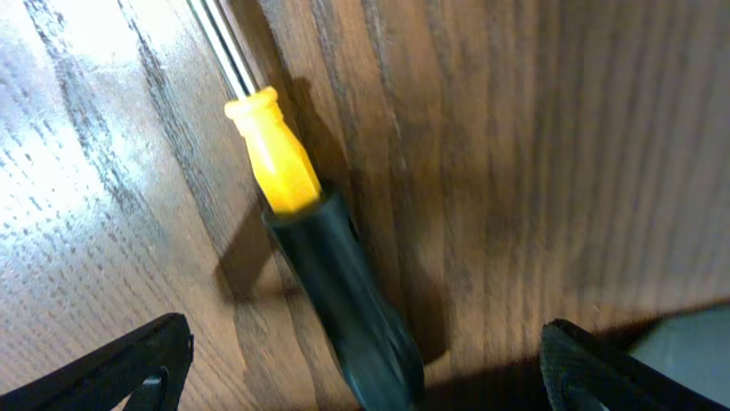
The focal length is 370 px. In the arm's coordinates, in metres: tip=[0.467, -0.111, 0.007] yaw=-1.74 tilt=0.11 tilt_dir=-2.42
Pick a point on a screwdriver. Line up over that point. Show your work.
Screwdriver: at (330, 285)
Spot straight below the gripper: (364, 337)
Offset right in the image ≈ -0.008 m
Offset up in the image ≈ 0.017 m
Image right, in the arm's axes = (cos(yaw), sin(yaw)) = (cos(-1.74), sin(-1.74)) = (-0.168, -0.986)
Image up, in the arm's axes = (-sin(yaw), cos(yaw)) = (0.986, -0.168)
Move = offset right × image right + offset up × image up = -0.008 × (-0.168, -0.986) + 0.017 × (0.986, -0.168) = (0.018, 0.005) m
Target = tip + move = (0.467, -0.111) + (0.018, 0.005) = (0.485, -0.106) m
Distance to move = √(0.018² + 0.005²) = 0.019 m
Lined up already (within 0.02 m)? 0.019 < 0.02, so yes
